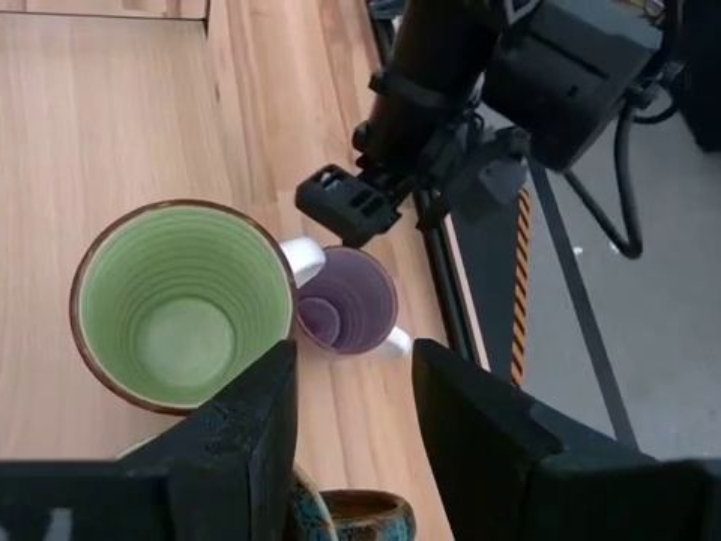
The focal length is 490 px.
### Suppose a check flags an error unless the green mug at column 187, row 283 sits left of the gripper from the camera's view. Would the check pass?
yes

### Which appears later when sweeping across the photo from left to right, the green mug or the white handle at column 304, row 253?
the white handle

